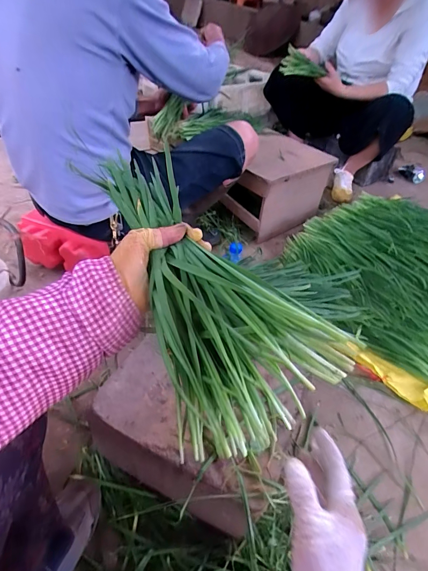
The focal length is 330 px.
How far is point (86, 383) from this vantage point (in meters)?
0.731

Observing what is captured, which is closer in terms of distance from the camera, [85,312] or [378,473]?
[85,312]

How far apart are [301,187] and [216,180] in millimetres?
428

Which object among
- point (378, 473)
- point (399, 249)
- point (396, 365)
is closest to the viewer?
point (378, 473)

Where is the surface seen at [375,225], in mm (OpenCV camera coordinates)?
(548, -205, 1122)

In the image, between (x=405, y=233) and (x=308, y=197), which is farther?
(x=308, y=197)

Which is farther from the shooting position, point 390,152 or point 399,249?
point 390,152

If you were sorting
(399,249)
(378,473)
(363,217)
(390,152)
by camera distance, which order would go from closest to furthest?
(378,473)
(399,249)
(363,217)
(390,152)

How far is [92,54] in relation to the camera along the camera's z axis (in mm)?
593

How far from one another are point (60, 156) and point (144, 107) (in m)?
0.448

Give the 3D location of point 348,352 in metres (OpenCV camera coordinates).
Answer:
(0.341, 0.171, 0.839)

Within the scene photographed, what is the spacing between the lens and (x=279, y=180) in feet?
3.488

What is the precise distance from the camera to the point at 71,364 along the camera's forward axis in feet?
1.024

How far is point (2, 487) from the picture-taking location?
0.314 metres

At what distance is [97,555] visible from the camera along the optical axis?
1.744 feet

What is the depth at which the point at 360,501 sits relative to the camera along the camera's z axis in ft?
2.052

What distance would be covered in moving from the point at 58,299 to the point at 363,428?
0.709 m

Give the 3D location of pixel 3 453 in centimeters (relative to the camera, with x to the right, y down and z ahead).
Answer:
(-19.9, 15.9, 31.3)

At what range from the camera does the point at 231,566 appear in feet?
1.681

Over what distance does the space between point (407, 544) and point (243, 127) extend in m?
0.945

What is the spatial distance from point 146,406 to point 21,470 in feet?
0.633

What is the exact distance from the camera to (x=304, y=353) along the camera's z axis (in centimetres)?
29.9

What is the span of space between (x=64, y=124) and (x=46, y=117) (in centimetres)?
5.2
